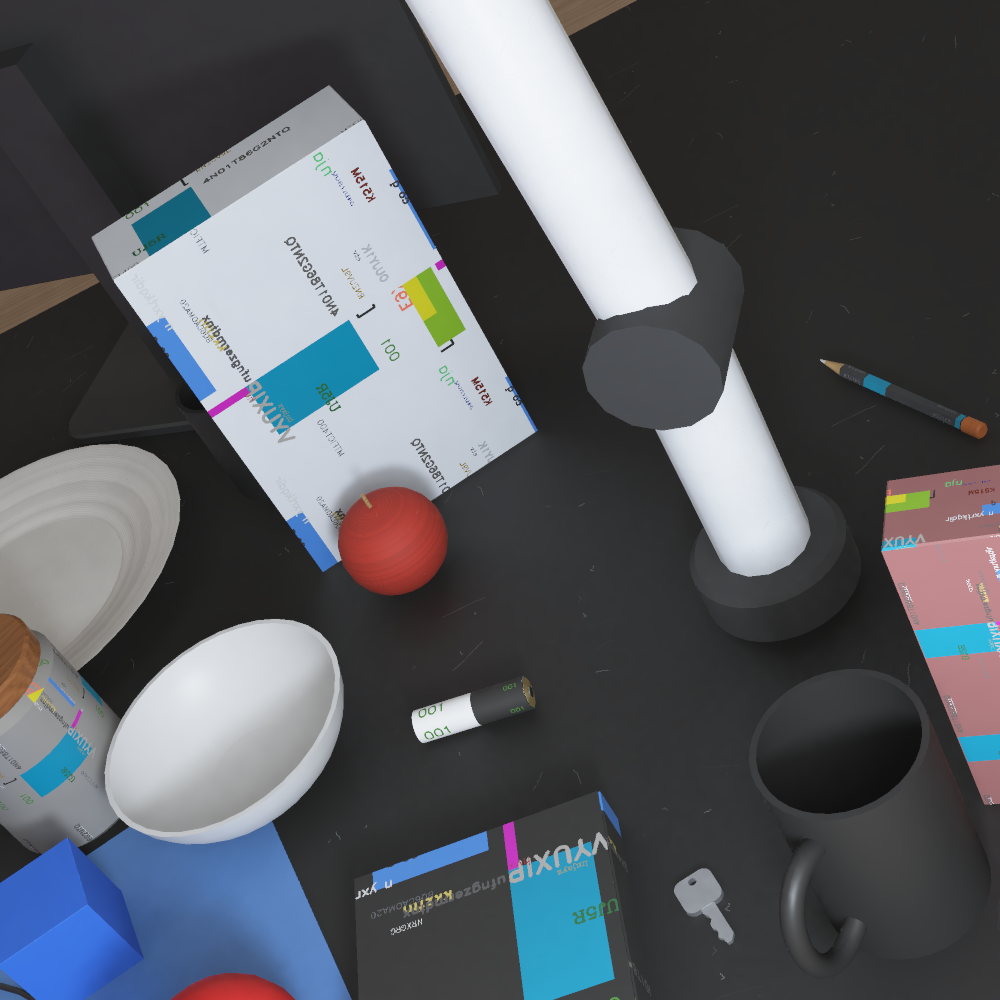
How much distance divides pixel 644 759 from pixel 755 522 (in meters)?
0.131

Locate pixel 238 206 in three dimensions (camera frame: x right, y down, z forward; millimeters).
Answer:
(-141, -158, 930)

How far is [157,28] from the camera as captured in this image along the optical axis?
1.085 m

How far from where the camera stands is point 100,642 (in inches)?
42.71

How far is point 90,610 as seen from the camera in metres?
1.141

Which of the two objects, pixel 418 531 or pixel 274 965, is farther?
pixel 418 531

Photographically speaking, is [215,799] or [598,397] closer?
[598,397]

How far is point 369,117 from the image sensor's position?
1091 millimetres

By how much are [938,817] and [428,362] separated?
45.6 centimetres

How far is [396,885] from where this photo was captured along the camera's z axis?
0.836 m

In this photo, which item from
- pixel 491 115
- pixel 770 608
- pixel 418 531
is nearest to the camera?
pixel 491 115

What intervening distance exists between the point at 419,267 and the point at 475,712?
0.855ft

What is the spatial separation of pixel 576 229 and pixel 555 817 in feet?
0.928

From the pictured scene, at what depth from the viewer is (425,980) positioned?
789 mm

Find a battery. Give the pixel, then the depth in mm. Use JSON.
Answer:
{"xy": [473, 709], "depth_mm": 912}

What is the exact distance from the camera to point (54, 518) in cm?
123.7

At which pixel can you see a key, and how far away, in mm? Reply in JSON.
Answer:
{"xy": [704, 901], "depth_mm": 784}

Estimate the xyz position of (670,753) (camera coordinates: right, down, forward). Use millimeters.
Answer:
(85, 126, 856)

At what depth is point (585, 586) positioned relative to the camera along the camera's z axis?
96.5cm
